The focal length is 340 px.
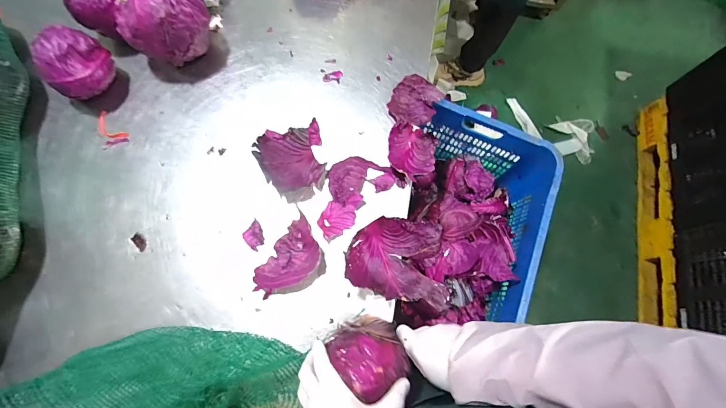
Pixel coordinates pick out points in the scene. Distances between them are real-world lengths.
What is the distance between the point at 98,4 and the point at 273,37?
273 mm

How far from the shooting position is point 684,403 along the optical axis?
0.248 meters

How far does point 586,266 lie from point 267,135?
51.01 inches

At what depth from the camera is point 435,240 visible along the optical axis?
20.62 inches

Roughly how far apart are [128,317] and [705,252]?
1577 mm

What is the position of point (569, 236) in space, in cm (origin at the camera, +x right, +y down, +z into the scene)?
(81.5, 12.8, 134.3)

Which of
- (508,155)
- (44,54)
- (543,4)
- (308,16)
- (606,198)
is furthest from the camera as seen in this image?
(543,4)

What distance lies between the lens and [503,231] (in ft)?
2.668

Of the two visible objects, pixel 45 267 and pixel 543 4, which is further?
pixel 543 4

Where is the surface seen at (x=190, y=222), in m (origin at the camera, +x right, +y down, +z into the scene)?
(-0.279, 0.030, 0.553)

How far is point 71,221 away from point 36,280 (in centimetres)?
9.9

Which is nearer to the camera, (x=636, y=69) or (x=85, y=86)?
(x=85, y=86)

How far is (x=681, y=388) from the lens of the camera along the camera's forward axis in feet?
0.824

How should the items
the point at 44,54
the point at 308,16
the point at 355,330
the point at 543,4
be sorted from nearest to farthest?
the point at 355,330 < the point at 44,54 < the point at 308,16 < the point at 543,4

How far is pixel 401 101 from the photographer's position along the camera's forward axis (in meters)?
0.609

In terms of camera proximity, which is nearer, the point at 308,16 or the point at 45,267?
the point at 45,267

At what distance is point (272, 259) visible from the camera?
53.0 centimetres

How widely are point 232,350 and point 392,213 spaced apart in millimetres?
302

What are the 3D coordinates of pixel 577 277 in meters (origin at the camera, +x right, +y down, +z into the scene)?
(0.811, 0.277, 1.288)

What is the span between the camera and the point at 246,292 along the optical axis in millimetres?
523

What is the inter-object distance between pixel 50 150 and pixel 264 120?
0.359 metres

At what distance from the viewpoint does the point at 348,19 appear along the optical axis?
660mm

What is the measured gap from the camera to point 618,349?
0.972 feet
